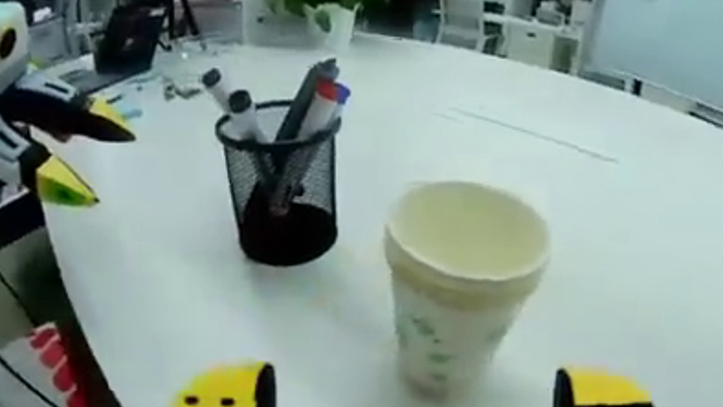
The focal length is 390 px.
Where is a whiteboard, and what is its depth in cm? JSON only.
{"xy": [701, 37], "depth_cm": 93.3}
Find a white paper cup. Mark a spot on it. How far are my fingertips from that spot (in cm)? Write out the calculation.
Where the fingertips would meet: at (451, 344), depth ≈ 12.8 cm
White paper cup: at (465, 241), depth ≈ 15.9 cm
Forward = object depth - fingertip depth = 15.9 - 12.8 = 3.1 cm
Right of the fingertips ≈ 0.8 cm
Down from the fingertips ≈ -3.3 cm
Distance = √(forward² + right² + down²) = √(3.1² + 0.8² + (-3.3)²) = 4.6 cm
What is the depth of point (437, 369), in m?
0.176
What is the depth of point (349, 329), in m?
0.225
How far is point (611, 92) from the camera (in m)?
0.935
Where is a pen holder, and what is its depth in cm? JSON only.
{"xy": [281, 180], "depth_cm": 23.5}
